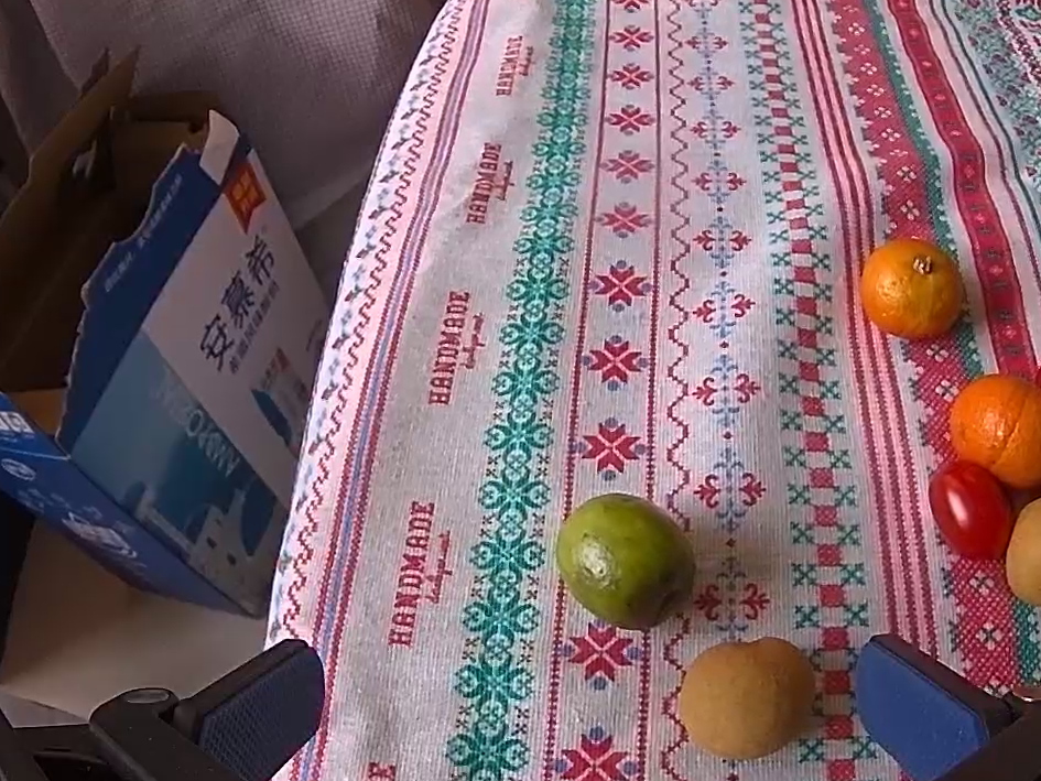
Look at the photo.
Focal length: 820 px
To reach the horizontal middle of the picture, the brown kiwi must slide left.
In camera directions, the green fruit located at column 622, row 560 must be moved to the brown kiwi located at column 745, row 696 by 1.0 in right, 1.1 in down and 0.6 in back.
